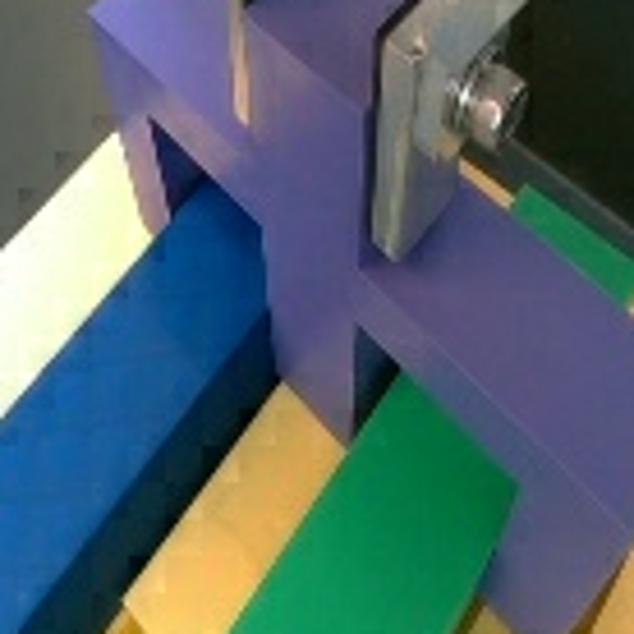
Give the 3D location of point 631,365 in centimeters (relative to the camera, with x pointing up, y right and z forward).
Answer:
(-0.7, 6.1, 14.1)

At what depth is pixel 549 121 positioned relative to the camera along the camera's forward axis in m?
0.298

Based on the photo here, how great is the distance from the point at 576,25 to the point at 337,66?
18.4 centimetres

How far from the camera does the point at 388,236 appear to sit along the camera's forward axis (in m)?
0.138

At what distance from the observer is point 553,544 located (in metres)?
0.146

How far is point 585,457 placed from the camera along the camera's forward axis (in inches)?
5.19

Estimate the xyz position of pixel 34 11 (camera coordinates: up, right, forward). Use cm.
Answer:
(11.9, -14.6, 36.3)

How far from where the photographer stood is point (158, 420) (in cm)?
17.8

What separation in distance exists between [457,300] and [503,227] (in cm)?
1.9

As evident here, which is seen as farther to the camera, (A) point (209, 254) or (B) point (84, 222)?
(B) point (84, 222)

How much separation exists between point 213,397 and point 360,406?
0.038 m

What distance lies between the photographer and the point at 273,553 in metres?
0.190

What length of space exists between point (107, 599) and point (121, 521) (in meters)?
0.023

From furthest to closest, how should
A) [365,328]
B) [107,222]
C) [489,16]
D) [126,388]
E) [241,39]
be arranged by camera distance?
[107,222]
[126,388]
[365,328]
[241,39]
[489,16]

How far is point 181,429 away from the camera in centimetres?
18.0

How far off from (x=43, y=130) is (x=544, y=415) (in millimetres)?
270

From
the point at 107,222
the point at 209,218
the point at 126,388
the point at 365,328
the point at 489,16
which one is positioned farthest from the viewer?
the point at 107,222

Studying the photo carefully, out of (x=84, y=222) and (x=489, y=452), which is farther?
(x=84, y=222)

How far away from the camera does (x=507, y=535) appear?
0.159 meters

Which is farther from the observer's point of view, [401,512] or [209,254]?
[209,254]

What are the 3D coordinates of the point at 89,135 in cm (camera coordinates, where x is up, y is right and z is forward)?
(6.3, -10.5, 32.6)

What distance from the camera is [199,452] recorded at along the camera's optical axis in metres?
0.194

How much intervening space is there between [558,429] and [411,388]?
0.159 feet
